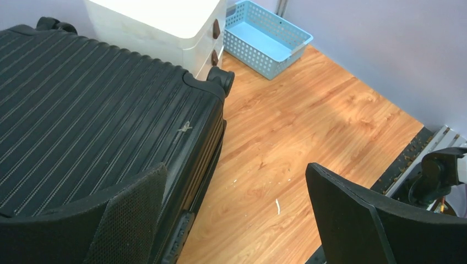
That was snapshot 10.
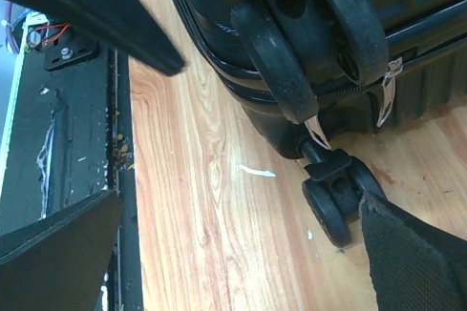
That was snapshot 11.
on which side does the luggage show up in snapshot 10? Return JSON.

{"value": "left"}

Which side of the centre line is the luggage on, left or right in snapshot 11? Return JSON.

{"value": "right"}

